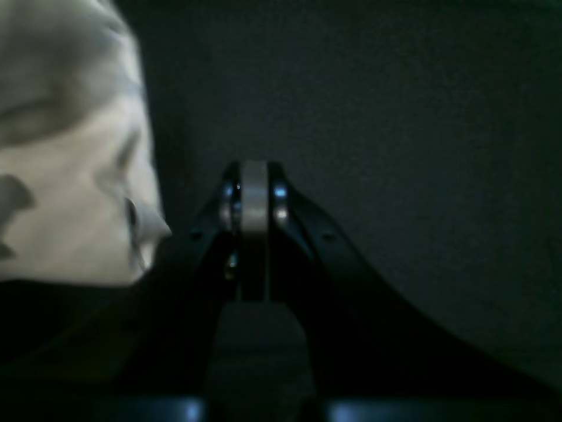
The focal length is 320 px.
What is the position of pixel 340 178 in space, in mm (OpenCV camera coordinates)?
(36, -20, 201)

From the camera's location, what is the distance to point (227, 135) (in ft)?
0.620

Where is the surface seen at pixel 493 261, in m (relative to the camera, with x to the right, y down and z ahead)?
(0.139, 0.033, 0.218)

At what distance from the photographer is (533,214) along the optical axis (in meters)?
0.221

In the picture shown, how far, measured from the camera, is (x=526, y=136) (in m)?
0.217

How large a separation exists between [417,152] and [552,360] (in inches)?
6.80

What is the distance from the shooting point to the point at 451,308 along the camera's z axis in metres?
0.216

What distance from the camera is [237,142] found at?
0.190 meters

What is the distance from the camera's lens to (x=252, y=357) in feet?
0.656

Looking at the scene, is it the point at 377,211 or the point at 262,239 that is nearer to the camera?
the point at 262,239

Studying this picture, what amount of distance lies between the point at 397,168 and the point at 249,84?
0.343 ft

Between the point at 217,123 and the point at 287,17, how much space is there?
7.5 cm

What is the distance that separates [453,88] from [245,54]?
0.131 meters

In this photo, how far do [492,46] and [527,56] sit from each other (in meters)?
0.025

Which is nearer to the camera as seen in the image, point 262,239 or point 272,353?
point 262,239

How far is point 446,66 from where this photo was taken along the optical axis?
20.6cm

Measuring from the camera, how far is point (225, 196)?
0.312 ft

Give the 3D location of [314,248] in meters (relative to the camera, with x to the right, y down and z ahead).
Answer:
(0.008, 0.009, 0.078)

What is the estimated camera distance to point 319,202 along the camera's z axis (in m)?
0.200

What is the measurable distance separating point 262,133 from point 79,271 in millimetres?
126

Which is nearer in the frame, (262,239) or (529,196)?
(262,239)
